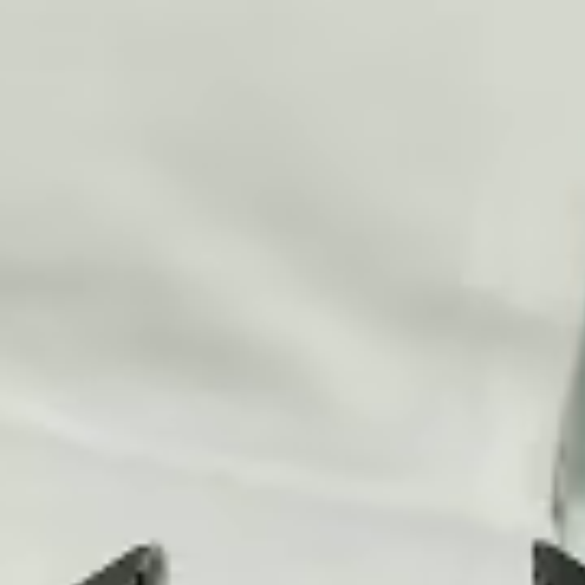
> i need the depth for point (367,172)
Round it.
0.24 m
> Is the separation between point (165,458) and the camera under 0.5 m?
Yes
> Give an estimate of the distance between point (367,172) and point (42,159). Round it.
0.06 m
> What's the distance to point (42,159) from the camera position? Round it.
0.26 m
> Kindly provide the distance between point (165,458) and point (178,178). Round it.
0.05 m
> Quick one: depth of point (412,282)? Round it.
0.25 m
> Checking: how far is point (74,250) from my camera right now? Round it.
0.26 m
